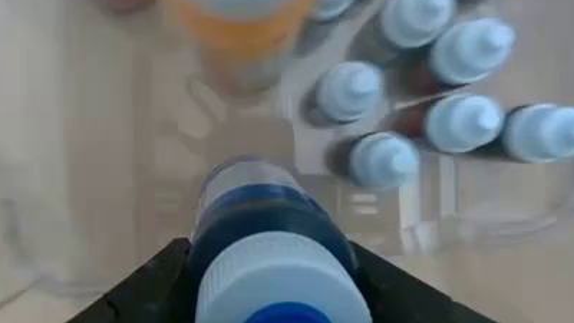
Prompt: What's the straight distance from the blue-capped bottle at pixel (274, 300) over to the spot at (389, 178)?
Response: 0.084 m

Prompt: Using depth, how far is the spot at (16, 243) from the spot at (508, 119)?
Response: 0.177 m

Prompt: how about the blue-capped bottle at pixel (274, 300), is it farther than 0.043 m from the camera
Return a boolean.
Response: true

